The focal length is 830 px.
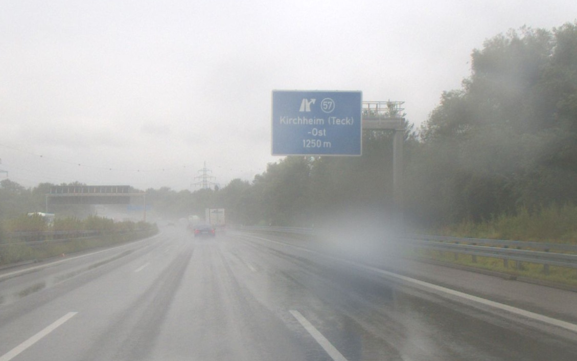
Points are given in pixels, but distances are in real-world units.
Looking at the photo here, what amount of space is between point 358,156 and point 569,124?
13.0 meters

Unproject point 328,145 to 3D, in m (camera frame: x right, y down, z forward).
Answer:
(2.40, -1.98, 50.31)

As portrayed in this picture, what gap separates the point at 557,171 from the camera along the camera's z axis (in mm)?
51643

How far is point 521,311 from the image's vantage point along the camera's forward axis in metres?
14.5

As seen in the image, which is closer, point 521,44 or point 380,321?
point 380,321

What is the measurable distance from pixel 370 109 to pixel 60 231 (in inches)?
771

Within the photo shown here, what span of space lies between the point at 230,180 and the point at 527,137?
18.8 metres

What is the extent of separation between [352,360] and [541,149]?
16749 mm

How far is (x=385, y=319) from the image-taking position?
164 feet

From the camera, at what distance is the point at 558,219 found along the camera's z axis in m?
33.6

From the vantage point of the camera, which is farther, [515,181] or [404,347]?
[515,181]

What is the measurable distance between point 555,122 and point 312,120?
1866cm

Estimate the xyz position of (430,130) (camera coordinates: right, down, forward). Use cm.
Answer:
(840, -282, 4986)

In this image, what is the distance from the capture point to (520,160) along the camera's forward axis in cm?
5702

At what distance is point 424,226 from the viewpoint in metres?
50.0

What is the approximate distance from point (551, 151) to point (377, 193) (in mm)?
11163

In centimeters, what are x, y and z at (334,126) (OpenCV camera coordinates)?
(274, -311, 5037)

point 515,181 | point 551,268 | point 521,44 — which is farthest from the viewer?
point 521,44

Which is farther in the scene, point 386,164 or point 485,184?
point 485,184

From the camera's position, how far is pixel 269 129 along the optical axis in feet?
164

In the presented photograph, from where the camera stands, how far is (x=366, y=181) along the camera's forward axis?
50.5 metres

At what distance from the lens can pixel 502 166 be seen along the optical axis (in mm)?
57814

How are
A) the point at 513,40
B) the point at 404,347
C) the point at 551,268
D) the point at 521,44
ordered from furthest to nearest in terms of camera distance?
the point at 513,40, the point at 521,44, the point at 404,347, the point at 551,268
